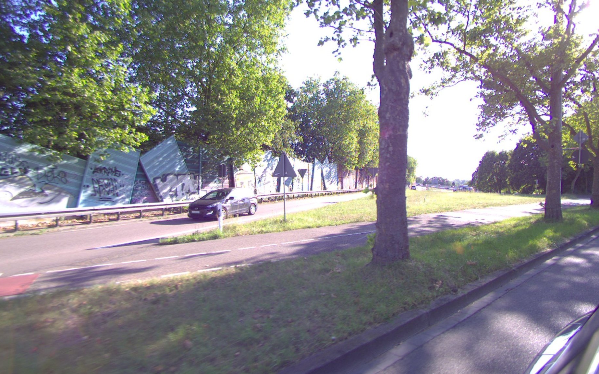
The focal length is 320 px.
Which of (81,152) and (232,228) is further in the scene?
(81,152)

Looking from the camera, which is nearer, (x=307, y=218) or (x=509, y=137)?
(x=307, y=218)

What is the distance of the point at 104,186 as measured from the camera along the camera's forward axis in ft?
51.1

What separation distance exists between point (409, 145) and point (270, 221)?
887 centimetres

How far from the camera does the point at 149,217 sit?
53.3ft

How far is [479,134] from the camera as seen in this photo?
2247 centimetres

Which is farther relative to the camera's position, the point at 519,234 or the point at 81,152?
the point at 81,152

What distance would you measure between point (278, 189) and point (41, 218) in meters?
21.2

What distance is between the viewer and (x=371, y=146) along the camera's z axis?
5855 centimetres

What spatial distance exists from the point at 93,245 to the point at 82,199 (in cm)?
735

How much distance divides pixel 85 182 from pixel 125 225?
12.0 feet

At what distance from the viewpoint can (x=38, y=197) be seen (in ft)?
43.4

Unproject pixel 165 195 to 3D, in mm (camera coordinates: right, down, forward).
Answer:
(-7939, 509, 19046)

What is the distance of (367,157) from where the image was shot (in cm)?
5869

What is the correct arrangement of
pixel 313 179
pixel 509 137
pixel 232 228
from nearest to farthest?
1. pixel 232 228
2. pixel 509 137
3. pixel 313 179

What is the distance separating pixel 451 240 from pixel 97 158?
15172mm

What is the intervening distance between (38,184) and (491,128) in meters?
26.5

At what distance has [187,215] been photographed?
17.0 m

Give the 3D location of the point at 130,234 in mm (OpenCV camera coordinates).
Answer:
(-5626, 1513, 10769)

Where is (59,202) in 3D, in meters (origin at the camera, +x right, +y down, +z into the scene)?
(-10.33, 0.65, 13.92)

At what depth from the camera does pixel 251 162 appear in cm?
2744

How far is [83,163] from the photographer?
48.5 feet

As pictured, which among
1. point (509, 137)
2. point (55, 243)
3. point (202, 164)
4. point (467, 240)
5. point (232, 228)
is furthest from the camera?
point (509, 137)
